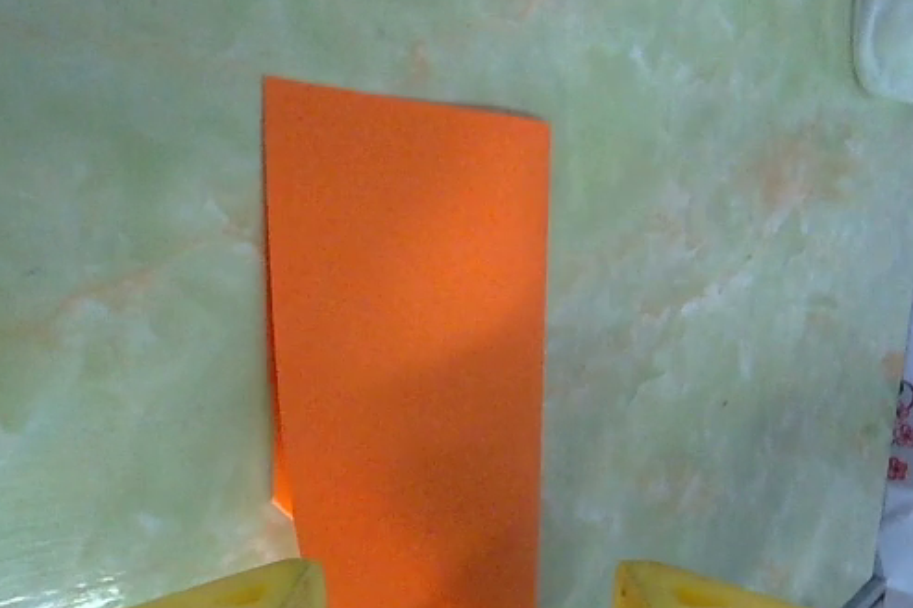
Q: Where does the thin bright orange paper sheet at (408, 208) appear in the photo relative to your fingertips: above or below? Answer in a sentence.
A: In the photo, the thin bright orange paper sheet at (408, 208) is above the fingertips.
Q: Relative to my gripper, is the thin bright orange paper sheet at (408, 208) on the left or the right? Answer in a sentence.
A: The lateral correction needed for the thin bright orange paper sheet at (408, 208) is to the left.
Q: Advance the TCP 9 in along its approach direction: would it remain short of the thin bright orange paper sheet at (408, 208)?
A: No
